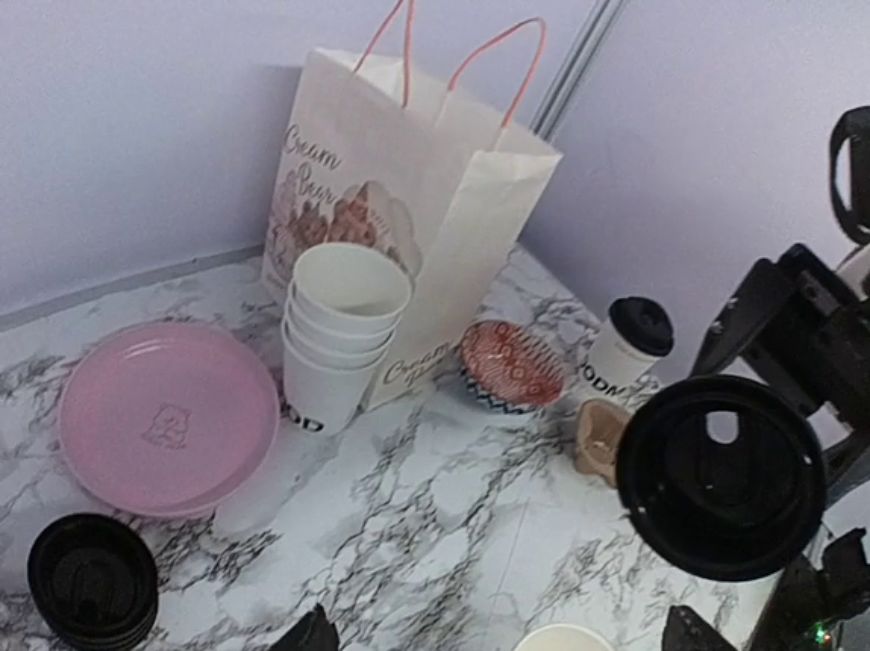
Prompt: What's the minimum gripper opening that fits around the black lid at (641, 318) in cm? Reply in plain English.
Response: Something like 8.7 centimeters.

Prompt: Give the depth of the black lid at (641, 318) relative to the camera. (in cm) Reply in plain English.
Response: The black lid at (641, 318) sits about 57.4 centimeters away.

